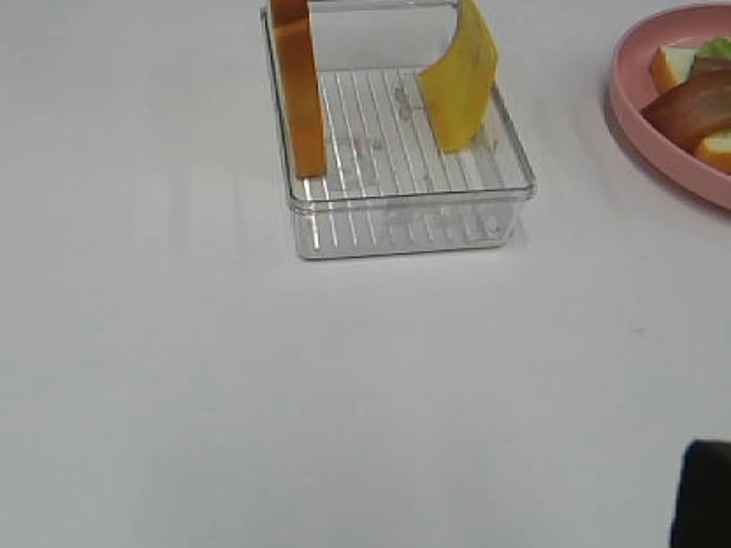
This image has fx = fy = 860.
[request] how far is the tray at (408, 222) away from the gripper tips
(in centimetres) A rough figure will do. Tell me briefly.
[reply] Distance is 35 cm.
